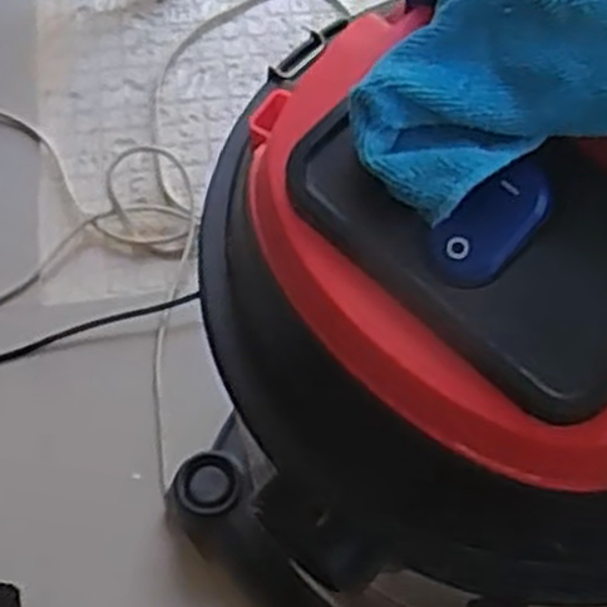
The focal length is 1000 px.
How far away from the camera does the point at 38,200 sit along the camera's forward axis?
1008 mm

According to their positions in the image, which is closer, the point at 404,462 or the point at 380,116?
the point at 380,116

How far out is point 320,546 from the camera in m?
0.453

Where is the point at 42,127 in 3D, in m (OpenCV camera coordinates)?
(-0.265, -0.180, 1.039)

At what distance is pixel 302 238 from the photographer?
0.375 metres

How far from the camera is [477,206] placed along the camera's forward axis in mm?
355

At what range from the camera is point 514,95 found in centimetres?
34.0

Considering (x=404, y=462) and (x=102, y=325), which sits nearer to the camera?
(x=404, y=462)

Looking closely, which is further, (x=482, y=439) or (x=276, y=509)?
(x=276, y=509)

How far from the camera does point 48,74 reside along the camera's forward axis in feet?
3.475

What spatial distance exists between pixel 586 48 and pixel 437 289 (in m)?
0.099

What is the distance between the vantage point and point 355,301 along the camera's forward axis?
14.44 inches

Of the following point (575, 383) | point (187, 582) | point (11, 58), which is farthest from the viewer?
point (11, 58)

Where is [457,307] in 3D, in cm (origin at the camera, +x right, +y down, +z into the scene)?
(5.5, 0.2, 35.7)

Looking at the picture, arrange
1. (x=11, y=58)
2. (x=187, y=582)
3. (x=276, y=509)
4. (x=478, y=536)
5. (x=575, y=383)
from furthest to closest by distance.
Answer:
(x=11, y=58), (x=187, y=582), (x=276, y=509), (x=478, y=536), (x=575, y=383)

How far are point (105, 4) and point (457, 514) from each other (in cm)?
85.2

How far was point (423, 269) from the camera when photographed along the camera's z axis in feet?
1.182

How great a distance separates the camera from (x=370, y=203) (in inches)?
14.61

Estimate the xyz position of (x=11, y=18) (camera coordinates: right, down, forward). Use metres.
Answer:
(-0.314, -0.309, 1.095)

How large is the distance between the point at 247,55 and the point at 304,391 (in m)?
0.709

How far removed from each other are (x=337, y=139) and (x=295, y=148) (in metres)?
0.018

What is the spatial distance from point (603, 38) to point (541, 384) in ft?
0.393

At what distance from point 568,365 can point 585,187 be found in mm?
67
